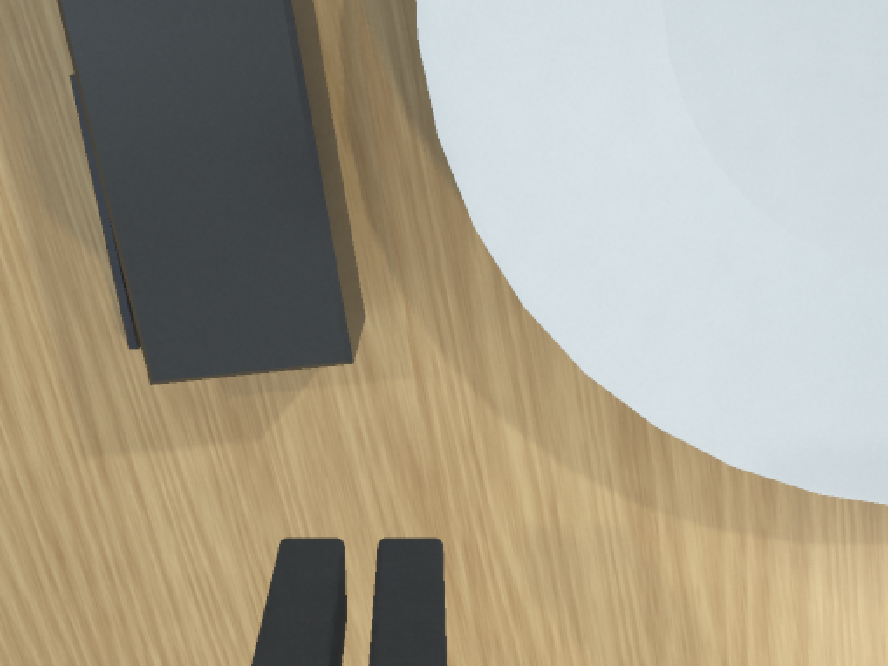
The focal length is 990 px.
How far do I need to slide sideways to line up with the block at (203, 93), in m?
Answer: For the block at (203, 93): 0.036 meters to the left.
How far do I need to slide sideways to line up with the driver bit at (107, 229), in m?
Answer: For the driver bit at (107, 229): 0.069 meters to the left.
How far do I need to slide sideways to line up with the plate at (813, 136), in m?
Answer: For the plate at (813, 136): 0.098 meters to the right.
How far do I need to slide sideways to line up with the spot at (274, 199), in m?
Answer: For the spot at (274, 199): 0.022 meters to the left.
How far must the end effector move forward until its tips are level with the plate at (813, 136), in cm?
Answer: Approx. 9.5 centimeters.
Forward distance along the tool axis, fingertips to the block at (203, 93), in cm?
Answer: Around 7.4 centimeters to go.
